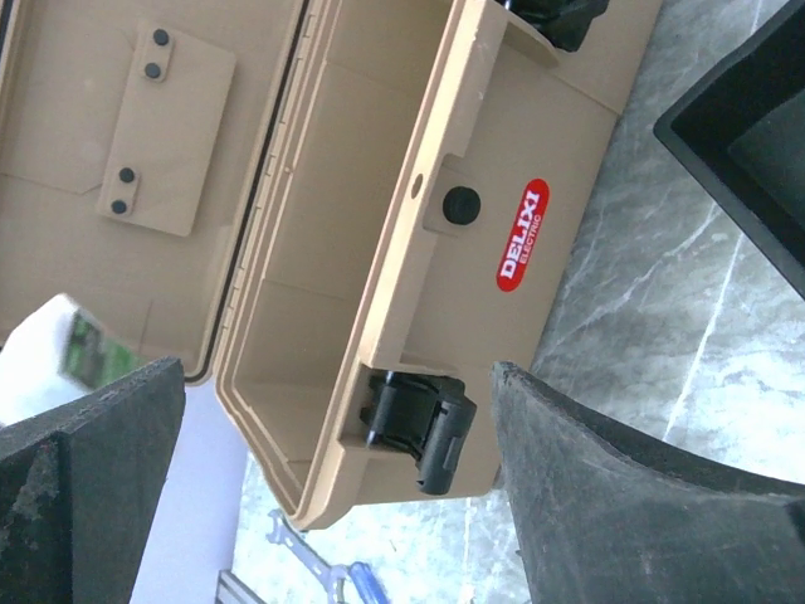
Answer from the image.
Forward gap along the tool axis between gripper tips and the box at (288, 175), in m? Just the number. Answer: 0.323
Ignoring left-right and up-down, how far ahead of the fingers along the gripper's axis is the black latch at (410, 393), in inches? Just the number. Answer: 3.2
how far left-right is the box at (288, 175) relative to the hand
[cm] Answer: 5.6 left
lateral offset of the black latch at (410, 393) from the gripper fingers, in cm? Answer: 3.7 right
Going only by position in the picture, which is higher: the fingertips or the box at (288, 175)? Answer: the box at (288, 175)
